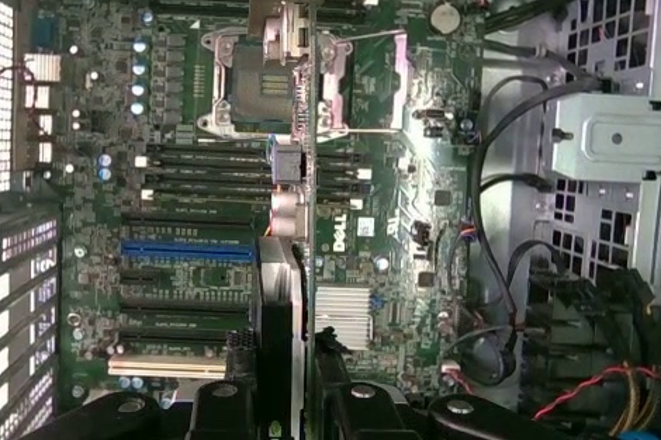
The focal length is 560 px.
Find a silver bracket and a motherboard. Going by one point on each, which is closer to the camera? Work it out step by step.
Silver bracket: pixel (612, 138), depth: about 30.4 cm
Motherboard: pixel (170, 158), depth: about 37.9 cm
Compare the depths: 30.4 < 37.9
Closer: silver bracket
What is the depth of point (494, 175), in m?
0.395
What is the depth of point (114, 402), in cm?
10.1
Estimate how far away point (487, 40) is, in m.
0.389
